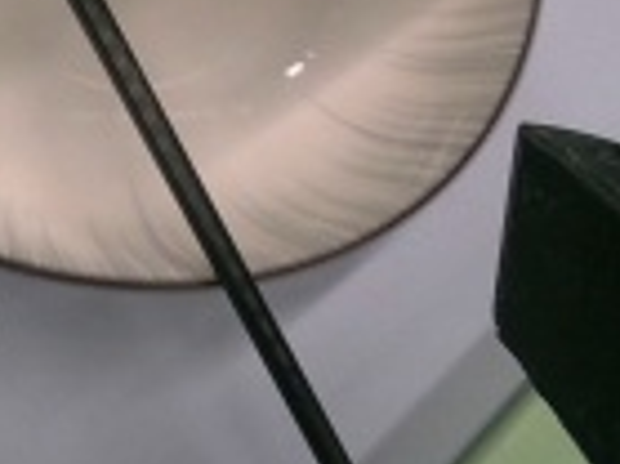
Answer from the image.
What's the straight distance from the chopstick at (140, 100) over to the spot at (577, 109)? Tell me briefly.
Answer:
Straight line: 12.8 centimetres.
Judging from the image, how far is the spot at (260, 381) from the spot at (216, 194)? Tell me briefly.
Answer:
Just about 3.7 centimetres.
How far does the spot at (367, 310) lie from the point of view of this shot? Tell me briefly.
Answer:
20.3 centimetres.
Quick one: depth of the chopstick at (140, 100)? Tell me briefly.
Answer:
Depth: 15.3 centimetres.
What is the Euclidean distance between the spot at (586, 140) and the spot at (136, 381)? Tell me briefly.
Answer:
About 10.0 centimetres apart.
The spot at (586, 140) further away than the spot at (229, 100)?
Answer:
no
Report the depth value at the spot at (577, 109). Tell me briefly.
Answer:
Depth: 24.4 centimetres.
